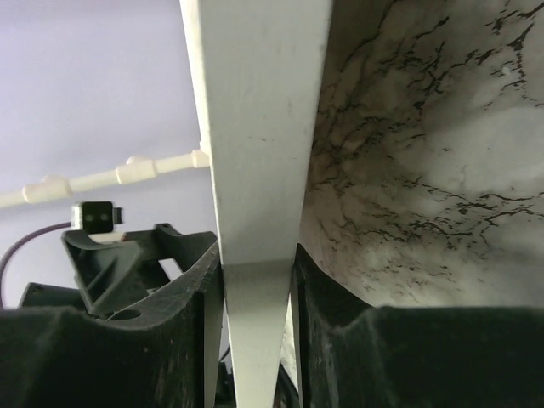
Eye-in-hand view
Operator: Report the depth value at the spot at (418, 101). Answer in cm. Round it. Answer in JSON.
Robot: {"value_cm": 13}
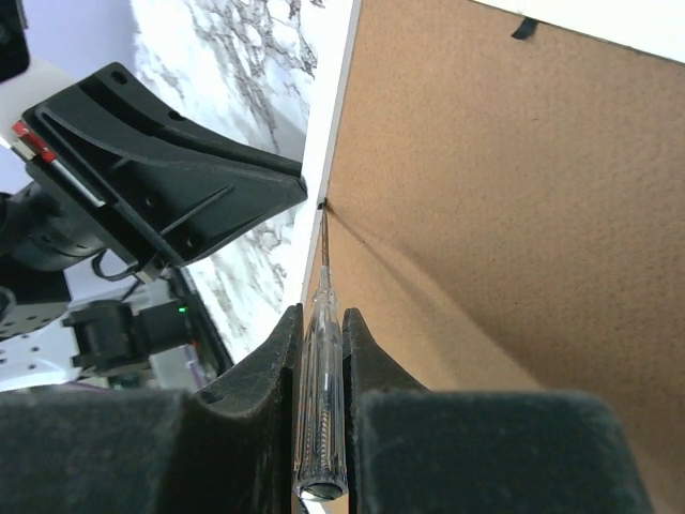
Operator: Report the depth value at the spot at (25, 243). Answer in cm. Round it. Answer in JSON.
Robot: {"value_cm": 25}
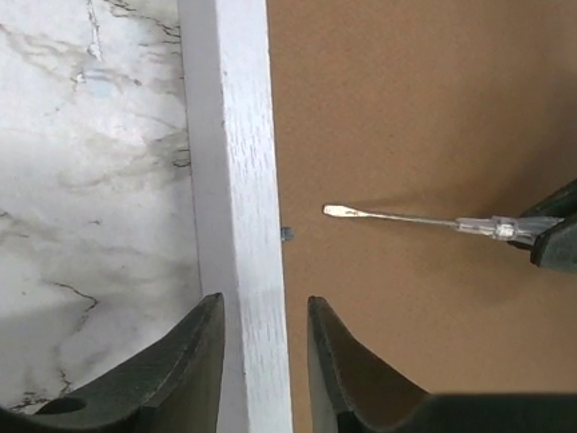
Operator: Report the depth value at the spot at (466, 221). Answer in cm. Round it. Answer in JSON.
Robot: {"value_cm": 21}
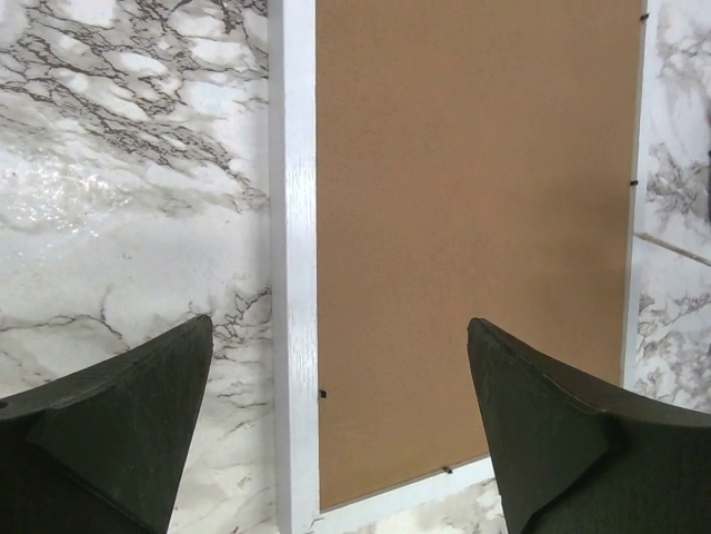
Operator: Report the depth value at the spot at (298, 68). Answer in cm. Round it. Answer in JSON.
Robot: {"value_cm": 23}
